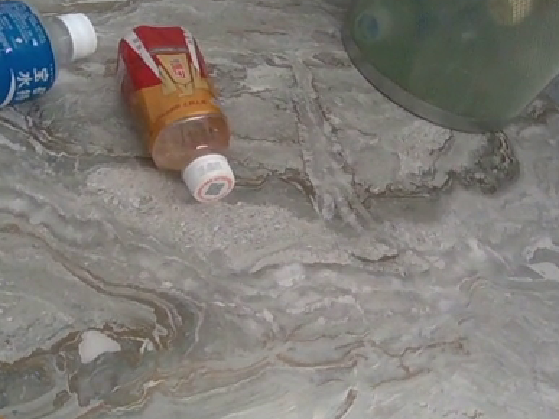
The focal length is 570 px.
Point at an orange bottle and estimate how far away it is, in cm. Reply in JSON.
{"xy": [166, 87], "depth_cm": 36.9}
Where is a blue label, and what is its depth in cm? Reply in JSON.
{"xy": [9, 36], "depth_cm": 34.6}
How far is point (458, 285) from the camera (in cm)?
42.7
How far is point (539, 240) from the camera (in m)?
0.491
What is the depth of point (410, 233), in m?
0.444
